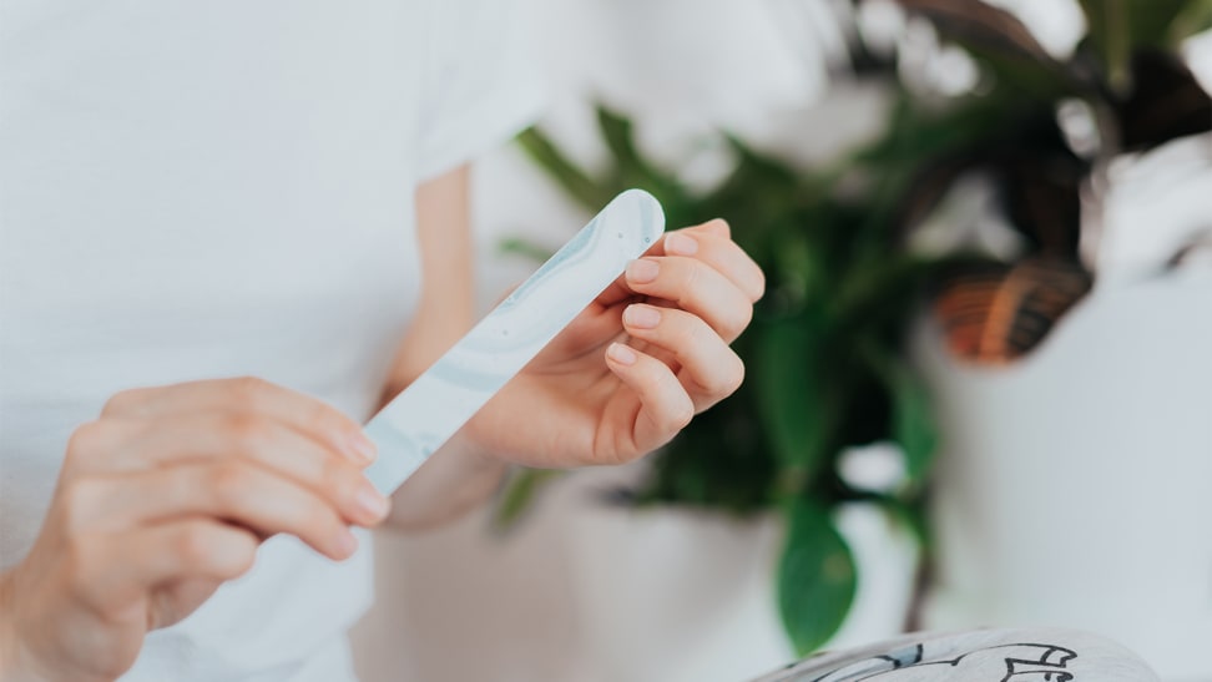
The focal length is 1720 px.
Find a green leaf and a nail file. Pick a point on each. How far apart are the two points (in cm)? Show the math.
Green leaf: pixel (794, 392), depth ~ 106.4 cm
Nail file: pixel (510, 337), depth ~ 55.5 cm
Offset in the image plane ~ 15.1 cm
Depth offset = 106.4 - 55.5 = 50.9 cm
Distance = sqrt(offset in the image plane**2 + depth offset**2) = sqrt(15.1**2 + 50.9**2) = 53.1 cm
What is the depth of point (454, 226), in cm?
85.7
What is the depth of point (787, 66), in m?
1.480
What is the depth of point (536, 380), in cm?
65.2
